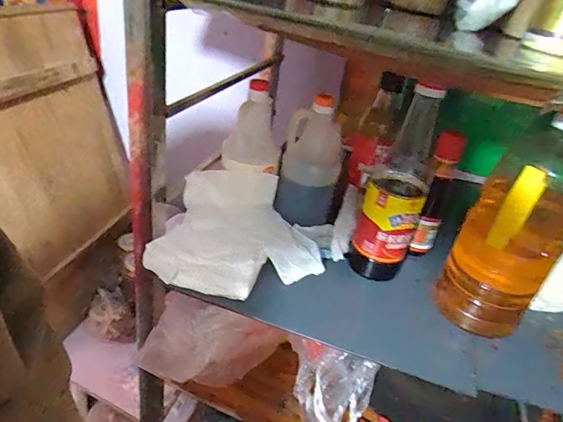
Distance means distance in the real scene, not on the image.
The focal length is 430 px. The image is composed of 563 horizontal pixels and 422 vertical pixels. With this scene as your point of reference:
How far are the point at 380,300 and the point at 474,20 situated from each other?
1.167ft

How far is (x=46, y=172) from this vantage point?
902 mm

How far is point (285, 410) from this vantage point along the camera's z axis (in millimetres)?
776

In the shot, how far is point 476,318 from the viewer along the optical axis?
52.4cm

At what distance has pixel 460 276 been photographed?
0.528m

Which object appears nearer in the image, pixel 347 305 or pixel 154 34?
pixel 154 34

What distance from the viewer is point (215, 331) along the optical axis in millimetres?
591

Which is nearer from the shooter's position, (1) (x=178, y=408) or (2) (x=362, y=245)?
(2) (x=362, y=245)

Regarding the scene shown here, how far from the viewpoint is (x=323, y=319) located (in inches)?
21.19

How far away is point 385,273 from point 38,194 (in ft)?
2.374

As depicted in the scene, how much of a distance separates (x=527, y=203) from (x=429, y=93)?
15.6cm

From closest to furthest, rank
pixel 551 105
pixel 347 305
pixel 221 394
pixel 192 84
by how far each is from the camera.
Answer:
pixel 551 105, pixel 347 305, pixel 221 394, pixel 192 84

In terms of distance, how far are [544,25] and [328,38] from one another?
0.759ft

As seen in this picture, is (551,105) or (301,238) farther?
(301,238)

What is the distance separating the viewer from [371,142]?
62.1 cm

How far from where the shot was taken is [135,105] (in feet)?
1.606

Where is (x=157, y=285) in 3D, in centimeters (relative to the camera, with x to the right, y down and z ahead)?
(-17.1, 10.3, 58.8)

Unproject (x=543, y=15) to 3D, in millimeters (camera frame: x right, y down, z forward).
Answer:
(267, -199, 434)

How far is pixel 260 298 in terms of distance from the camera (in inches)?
21.53

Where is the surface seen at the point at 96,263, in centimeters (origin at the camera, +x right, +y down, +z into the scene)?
(-43.6, 12.4, 100.6)

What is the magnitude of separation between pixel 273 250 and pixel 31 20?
2.466ft

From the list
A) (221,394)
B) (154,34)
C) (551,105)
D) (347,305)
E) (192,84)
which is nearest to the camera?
(551,105)

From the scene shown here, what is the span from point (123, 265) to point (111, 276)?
0.133 ft
